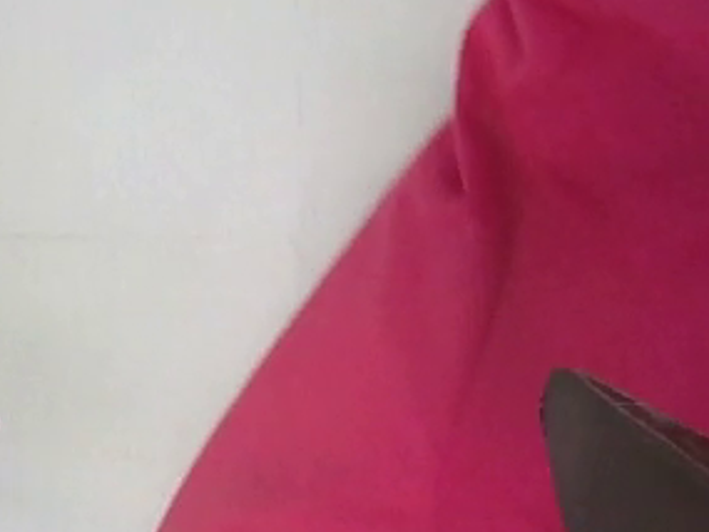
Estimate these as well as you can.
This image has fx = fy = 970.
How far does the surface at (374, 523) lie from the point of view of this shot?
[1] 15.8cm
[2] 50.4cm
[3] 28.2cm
3
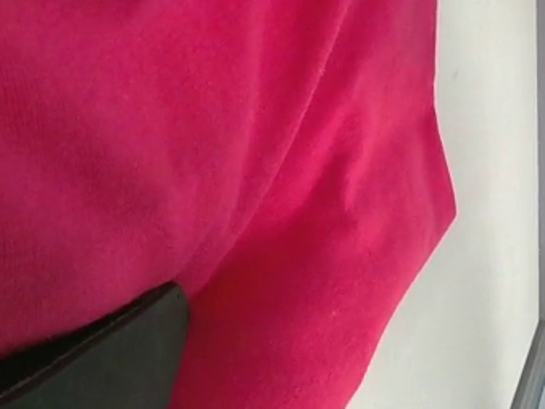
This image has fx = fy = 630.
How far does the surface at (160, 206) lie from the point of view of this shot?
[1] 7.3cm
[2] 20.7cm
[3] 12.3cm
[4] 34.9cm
3
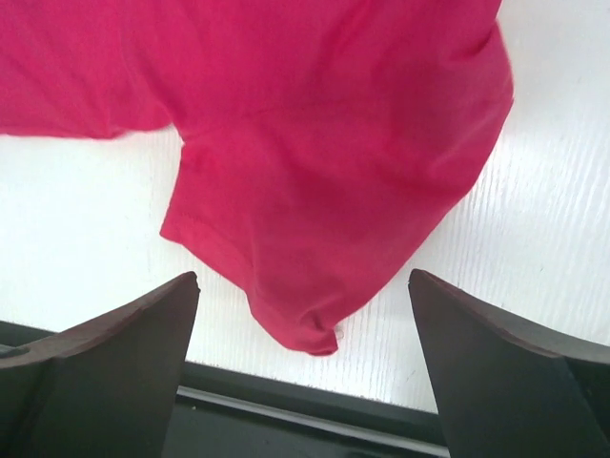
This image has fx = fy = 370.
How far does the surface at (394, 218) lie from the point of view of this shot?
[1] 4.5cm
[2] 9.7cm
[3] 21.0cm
3
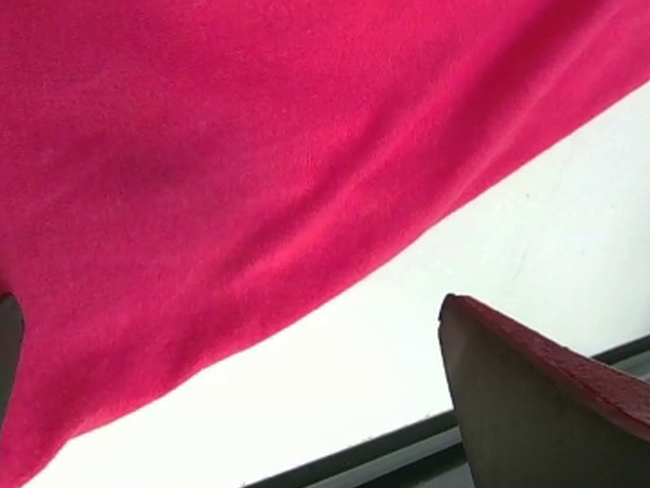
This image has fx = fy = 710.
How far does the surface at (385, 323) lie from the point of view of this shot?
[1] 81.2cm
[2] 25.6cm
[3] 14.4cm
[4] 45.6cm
2
